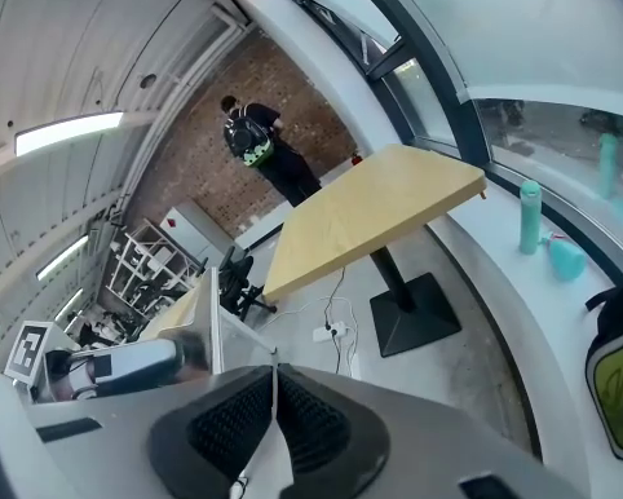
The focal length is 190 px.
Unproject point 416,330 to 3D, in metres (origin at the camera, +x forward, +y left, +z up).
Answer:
(0.874, -0.524, -0.378)

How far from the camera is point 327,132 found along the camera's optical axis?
2.584 m

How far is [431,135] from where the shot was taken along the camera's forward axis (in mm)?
1486

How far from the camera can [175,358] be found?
0.422ft

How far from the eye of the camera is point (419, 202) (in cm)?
41.2

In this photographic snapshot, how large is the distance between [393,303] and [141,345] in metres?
1.156

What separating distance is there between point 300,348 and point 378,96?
2036 millimetres

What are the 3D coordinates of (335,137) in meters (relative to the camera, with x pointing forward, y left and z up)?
(2.616, -0.373, 1.569)

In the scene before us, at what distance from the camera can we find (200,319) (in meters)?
0.162

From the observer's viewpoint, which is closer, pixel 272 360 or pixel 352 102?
pixel 272 360

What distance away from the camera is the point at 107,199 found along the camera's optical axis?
2506 mm

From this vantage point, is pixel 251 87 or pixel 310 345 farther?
pixel 251 87

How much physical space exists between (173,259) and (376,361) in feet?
14.405

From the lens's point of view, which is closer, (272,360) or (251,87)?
(272,360)

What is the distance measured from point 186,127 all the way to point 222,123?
0.624 meters

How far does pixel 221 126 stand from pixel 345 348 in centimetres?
317.7

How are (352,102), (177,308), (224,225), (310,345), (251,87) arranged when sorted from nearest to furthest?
1. (177,308)
2. (310,345)
3. (352,102)
4. (251,87)
5. (224,225)

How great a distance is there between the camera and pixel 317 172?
2.891 meters

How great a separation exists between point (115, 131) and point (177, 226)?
5.811ft

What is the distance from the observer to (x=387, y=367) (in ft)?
2.748

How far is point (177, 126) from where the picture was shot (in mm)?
2381

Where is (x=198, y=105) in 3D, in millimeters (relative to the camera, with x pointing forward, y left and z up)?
(2263, 1565, 2207)

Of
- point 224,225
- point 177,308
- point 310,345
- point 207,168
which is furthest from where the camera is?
point 224,225
